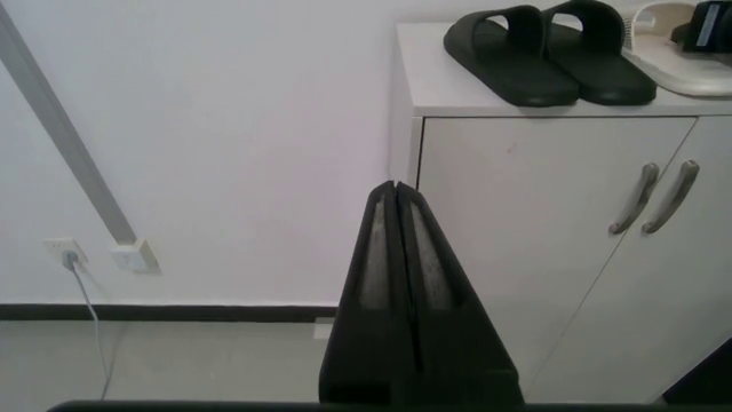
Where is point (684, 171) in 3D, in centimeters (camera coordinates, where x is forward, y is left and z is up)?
(32.6, -29.0, 3.6)

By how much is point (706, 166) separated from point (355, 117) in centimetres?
41.9

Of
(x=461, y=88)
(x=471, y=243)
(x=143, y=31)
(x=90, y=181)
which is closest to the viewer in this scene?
(x=461, y=88)

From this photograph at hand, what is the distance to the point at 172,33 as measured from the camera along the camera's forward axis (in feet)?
1.637

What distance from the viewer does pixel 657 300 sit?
18.16 inches

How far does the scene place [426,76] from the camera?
0.326 metres

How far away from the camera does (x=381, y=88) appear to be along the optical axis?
0.543m

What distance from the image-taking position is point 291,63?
0.527m

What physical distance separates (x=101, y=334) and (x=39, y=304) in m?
0.159

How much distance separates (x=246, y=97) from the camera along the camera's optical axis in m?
0.555

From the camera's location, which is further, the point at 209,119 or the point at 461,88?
the point at 209,119

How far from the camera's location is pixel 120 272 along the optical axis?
2.629ft

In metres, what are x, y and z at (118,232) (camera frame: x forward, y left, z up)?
(0.710, 0.474, -0.043)

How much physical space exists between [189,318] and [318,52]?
0.709 m

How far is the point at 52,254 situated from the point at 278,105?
61.5 centimetres

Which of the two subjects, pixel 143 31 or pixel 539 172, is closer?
pixel 539 172

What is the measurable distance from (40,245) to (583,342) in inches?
39.93

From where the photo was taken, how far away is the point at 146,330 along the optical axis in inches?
34.94

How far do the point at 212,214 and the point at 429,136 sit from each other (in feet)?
1.722

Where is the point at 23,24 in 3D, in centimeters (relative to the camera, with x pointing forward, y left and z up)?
(49.2, 45.7, 25.0)

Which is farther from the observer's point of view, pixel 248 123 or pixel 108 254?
pixel 108 254

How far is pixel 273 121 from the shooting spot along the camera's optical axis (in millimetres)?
580

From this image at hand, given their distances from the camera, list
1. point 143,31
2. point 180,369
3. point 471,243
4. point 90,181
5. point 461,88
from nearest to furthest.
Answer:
point 461,88, point 471,243, point 143,31, point 90,181, point 180,369
